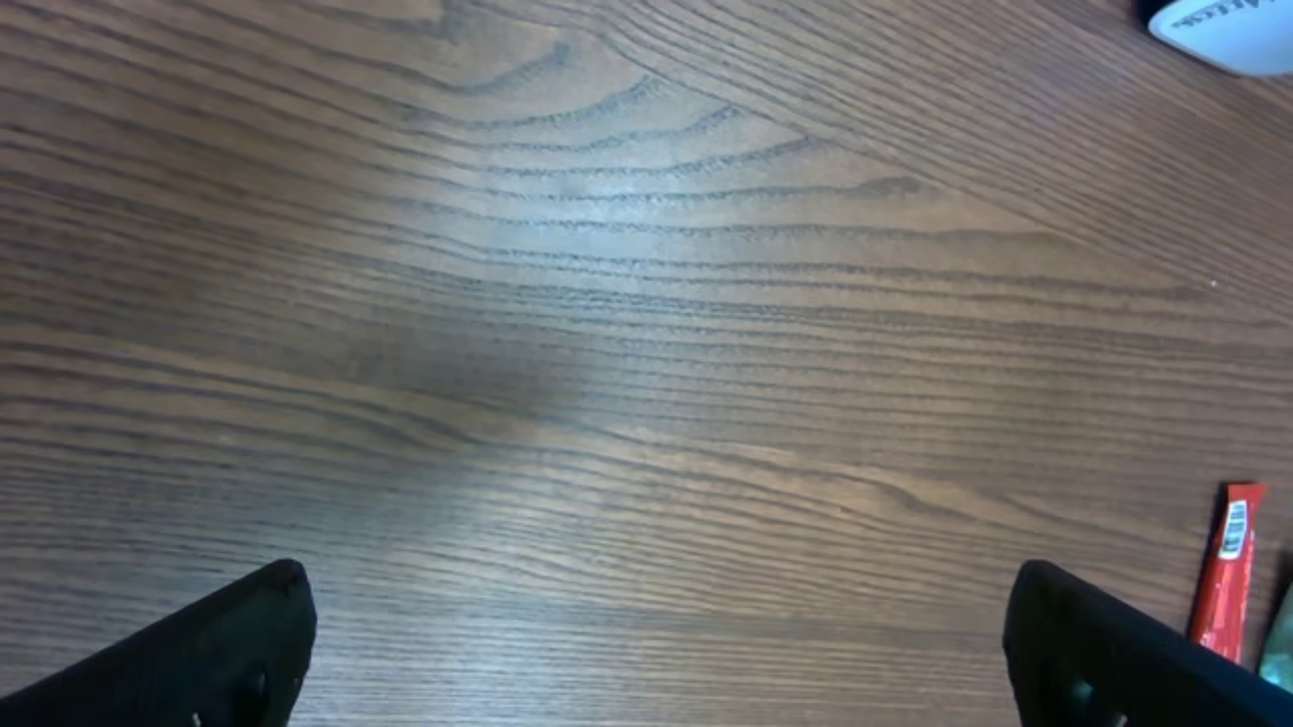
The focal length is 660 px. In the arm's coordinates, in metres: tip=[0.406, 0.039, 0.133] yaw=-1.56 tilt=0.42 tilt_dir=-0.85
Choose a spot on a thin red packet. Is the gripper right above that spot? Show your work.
Thin red packet: at (1227, 568)
Where the gripper would land: (515, 387)
Error right in the picture ~ 0.400 m
Error up in the picture ~ -0.129 m
Picture right, in the arm's axes = (cos(yaw), sin(yaw)) = (cos(-1.56), sin(-1.56)) = (0.011, -1.000)
Picture up, in the arm's axes = (-sin(yaw), cos(yaw)) = (1.000, 0.011)
Move = error right * picture right + error up * picture up = 0.400 * (0.011, -1.000) + (-0.129) * (1.000, 0.011) = (-0.125, -0.401) m
New position = tip + move = (0.406, 0.039) + (-0.125, -0.401) = (0.281, -0.362) m
Length of the move = sqrt((-0.125)**2 + (-0.401)**2) = 0.420 m
Lined up (within 0.02 m)? 0.420 >= 0.02, so no
